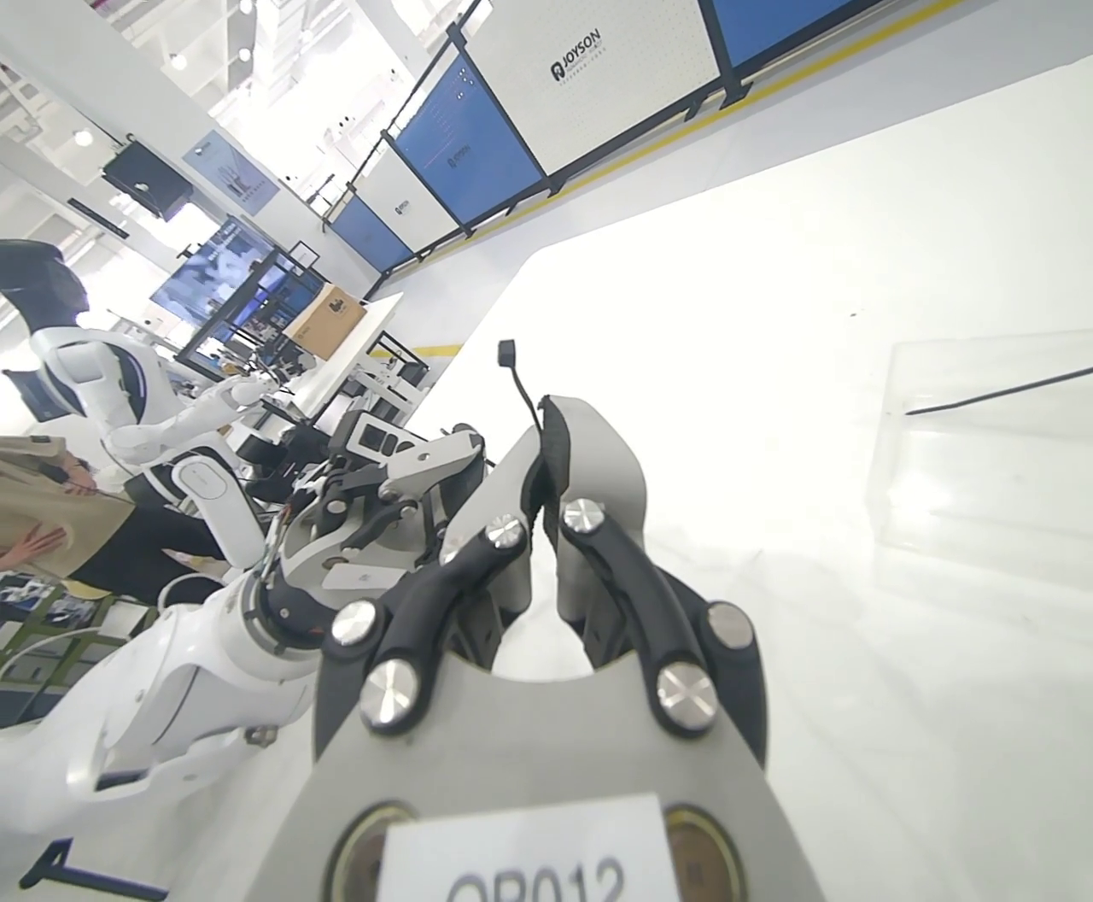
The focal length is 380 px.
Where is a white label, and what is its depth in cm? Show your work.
Position in the image: (604, 850)
Endpoints: (384, 848), (668, 848)
Size in pixels = 668 − 384 = 284 px
True size ≈ 3.3 cm
Depth = focal length × true size / size in pixels = 380 × 3.3 / 284 = 4.4 cm
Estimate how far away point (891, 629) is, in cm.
17.0
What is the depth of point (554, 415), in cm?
11.4
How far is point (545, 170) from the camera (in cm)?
270.5
